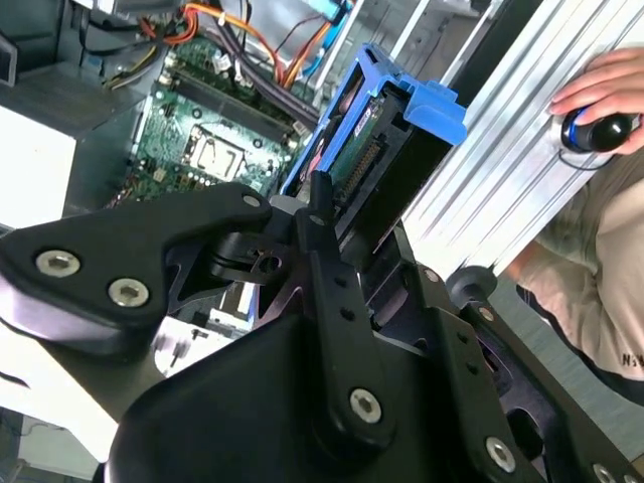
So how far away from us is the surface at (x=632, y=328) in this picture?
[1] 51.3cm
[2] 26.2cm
1
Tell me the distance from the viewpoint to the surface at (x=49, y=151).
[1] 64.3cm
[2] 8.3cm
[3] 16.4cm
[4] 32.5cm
4
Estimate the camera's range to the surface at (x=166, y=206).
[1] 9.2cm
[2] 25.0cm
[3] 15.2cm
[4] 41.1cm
1
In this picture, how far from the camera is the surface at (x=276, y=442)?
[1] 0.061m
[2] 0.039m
1
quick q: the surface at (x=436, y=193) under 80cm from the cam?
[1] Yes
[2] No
1
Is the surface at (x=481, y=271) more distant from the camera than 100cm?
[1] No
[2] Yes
1
